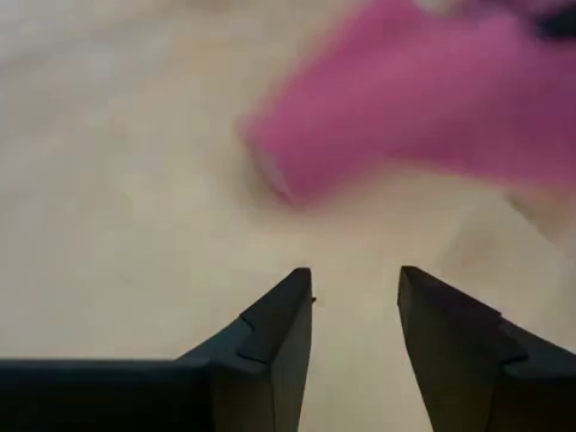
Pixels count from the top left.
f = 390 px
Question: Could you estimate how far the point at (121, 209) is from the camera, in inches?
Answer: ~5.6 inches

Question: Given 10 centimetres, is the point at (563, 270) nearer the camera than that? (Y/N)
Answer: N

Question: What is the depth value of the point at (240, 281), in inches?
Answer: ~5.5 inches

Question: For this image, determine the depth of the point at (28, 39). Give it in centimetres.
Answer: ~16.1 centimetres

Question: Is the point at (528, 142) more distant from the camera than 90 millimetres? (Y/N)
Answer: Y

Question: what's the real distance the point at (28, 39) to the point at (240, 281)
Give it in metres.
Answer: ~0.131 metres

